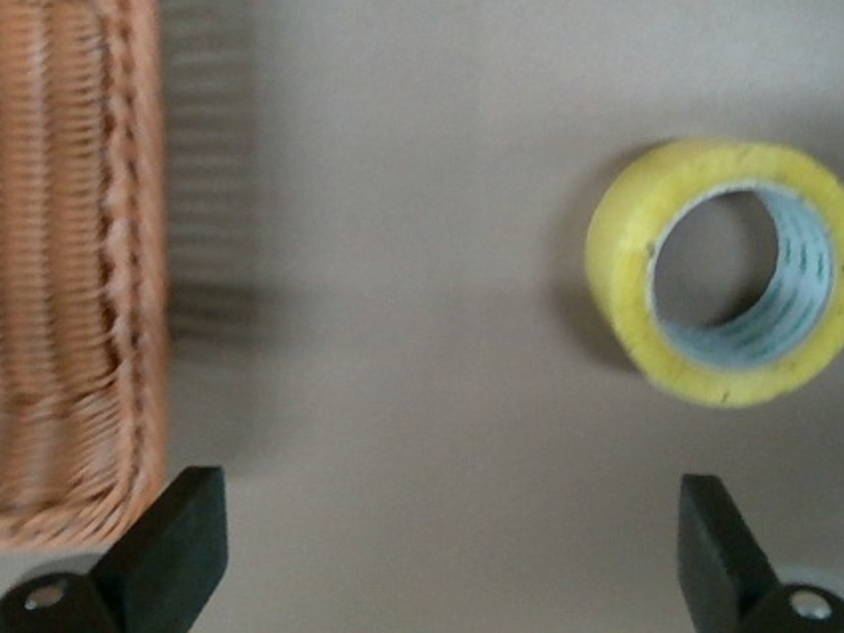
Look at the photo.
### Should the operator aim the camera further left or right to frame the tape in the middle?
Right.

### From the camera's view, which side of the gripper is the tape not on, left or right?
Left.

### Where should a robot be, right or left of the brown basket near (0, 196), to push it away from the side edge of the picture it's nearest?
Left.

